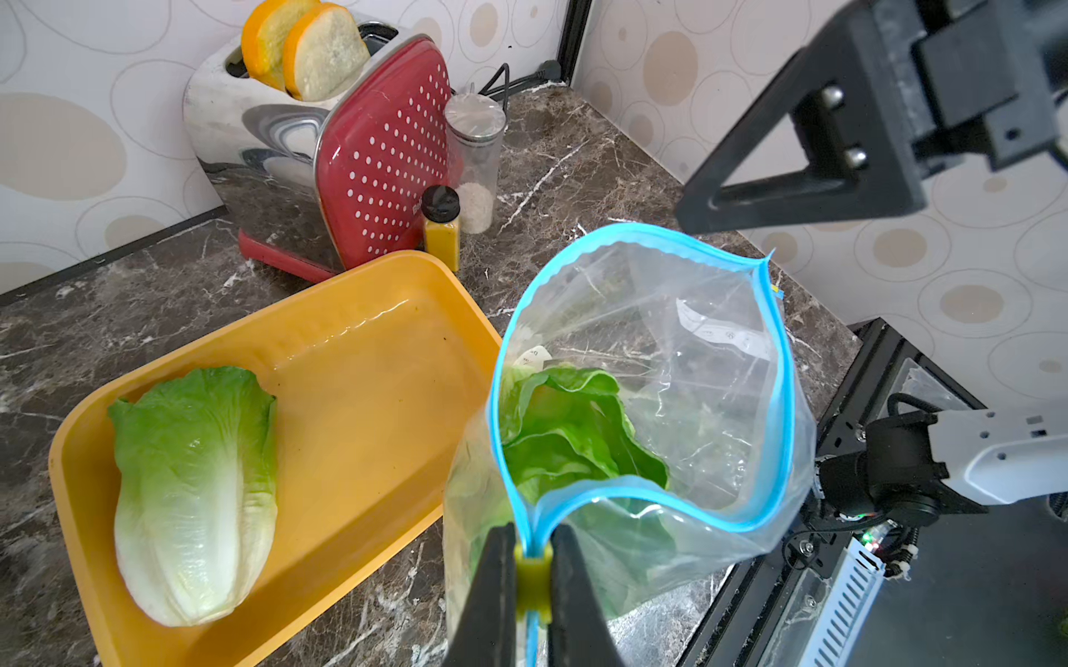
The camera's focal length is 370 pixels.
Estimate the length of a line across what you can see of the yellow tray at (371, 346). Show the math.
Physical size ~ 25.0 cm
Edge pixels: (219, 329), (346, 595)
Size in the image = sqrt((346 - 219)**2 + (595 - 329)**2) = 295 px
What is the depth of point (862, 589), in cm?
41.7
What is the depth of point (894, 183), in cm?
12.6
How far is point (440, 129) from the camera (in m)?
0.47
